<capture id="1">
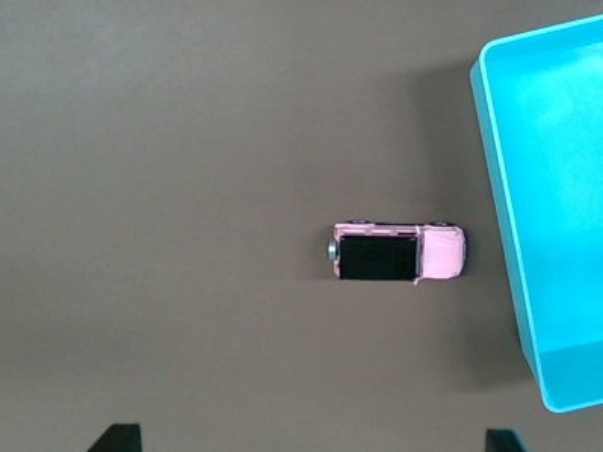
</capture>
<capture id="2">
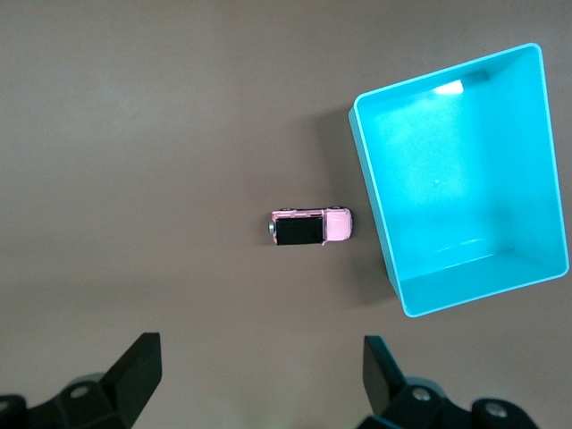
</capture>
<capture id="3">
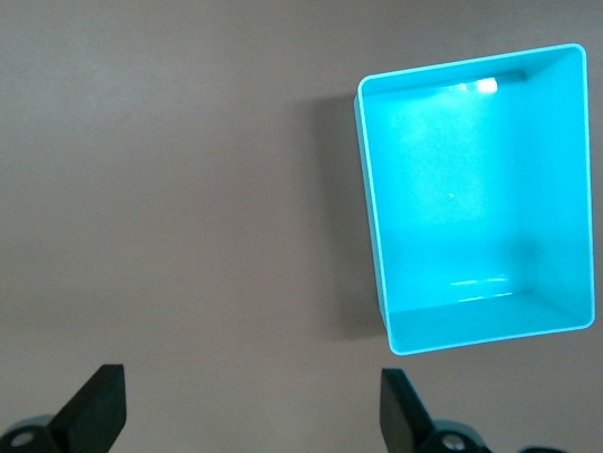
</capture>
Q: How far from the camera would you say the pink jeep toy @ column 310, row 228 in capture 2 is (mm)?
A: 529
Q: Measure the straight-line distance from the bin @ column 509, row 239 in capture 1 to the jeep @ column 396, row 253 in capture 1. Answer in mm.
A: 103
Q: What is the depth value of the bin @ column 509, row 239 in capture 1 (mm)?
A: 504
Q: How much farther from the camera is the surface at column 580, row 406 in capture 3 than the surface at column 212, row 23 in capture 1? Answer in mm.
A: 92
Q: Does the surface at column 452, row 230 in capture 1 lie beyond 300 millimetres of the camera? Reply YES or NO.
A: YES
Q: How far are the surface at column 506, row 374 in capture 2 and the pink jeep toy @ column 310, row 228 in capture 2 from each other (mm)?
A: 471
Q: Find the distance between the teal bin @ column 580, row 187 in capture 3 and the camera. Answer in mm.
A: 505
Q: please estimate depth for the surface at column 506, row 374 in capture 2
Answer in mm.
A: 632
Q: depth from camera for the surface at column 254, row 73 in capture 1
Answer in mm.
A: 564
